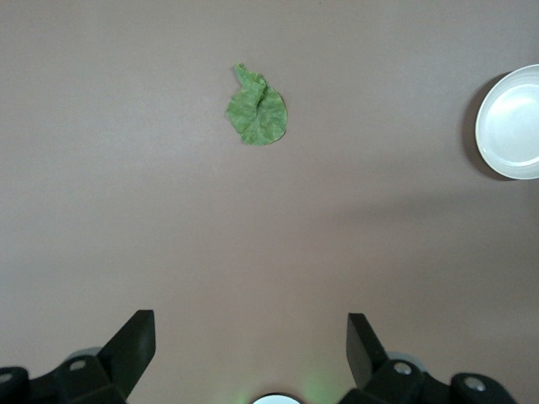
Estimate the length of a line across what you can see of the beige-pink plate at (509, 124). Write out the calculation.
Real span ≈ 18.0 cm
Edges: (506, 74), (506, 177)
Span in pixels = 177 - 74 = 103 px
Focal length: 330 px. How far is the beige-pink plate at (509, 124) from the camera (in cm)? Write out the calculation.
Distance = focal length * real span / span in pixels = 330 * 18.0 / 103 = 57.7 cm
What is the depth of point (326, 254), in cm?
65.7
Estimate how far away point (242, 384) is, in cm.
72.1
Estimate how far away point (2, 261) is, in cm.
67.9
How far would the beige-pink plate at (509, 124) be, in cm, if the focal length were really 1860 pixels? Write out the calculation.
Distance = focal length * real span / span in pixels = 1860 * 18.0 / 103 = 325.0 cm
